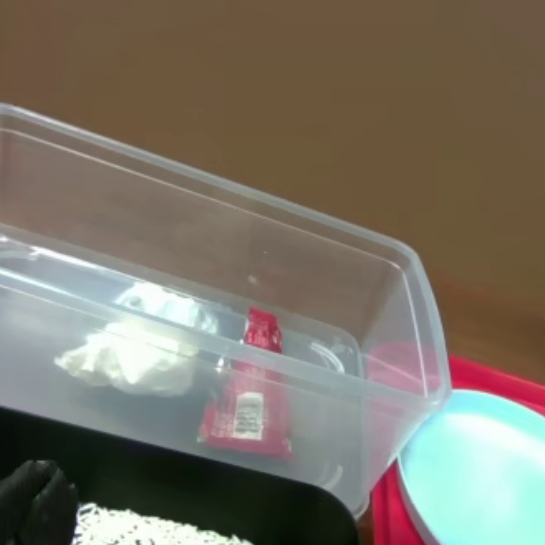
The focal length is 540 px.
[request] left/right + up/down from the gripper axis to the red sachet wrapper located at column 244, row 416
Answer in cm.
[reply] The sideways and vertical offset from the gripper's axis to the red sachet wrapper located at column 244, row 416 is 4.2 cm left and 9.1 cm down.
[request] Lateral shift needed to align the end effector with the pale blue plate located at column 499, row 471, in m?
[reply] Relative to the jaws, the side-to-side position of the pale blue plate located at column 499, row 471 is 0.117 m right.
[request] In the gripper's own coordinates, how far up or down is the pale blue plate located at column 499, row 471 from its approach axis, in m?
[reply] For the arm to point straight at the pale blue plate located at column 499, row 471, its up/down shift in the gripper's own frame is 0.201 m down.
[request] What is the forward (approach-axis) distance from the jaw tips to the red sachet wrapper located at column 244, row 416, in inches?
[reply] For the fingertips to be even with the red sachet wrapper located at column 244, row 416, the arm must advance 5.4 in.
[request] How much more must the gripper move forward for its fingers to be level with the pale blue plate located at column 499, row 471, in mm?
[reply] Along the tool axis, the pale blue plate located at column 499, row 471 sits beyond the tool tip by 214 mm.
